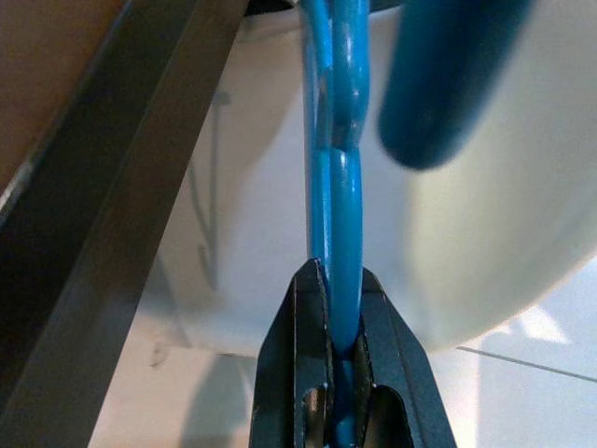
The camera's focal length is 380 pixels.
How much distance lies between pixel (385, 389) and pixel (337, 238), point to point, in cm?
Somewhere around 2.8 cm.
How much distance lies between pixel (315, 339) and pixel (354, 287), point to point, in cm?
Somewhere around 1.2 cm.
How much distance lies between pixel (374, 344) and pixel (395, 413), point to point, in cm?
Somewhere around 1.2 cm.
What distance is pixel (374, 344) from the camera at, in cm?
It's about 7.2 cm away.
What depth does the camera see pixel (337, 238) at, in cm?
7.3 cm or so.
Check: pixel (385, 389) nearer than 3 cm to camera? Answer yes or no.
No
